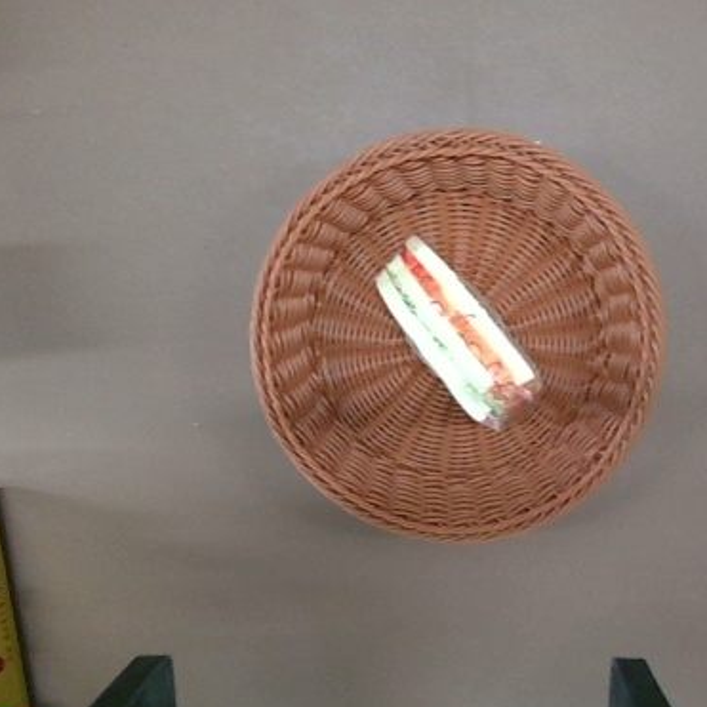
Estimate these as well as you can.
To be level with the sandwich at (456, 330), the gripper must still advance 33.6 cm.
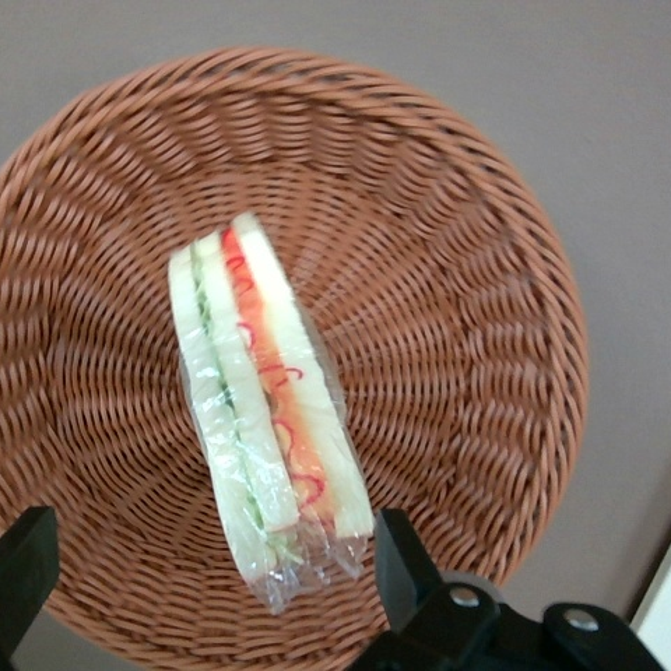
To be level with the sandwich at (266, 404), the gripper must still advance 3.4 cm.
